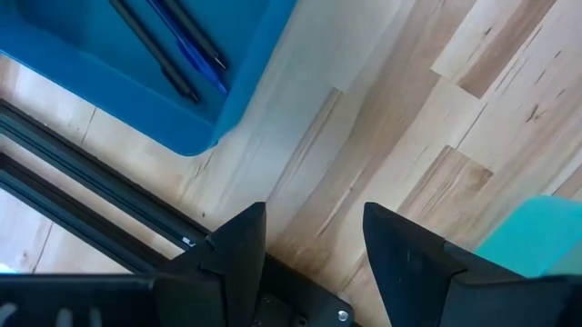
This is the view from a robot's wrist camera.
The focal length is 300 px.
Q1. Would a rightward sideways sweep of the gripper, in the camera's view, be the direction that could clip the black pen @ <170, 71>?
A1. no

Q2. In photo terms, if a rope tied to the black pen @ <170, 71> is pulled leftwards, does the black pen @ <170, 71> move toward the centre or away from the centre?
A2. away from the centre

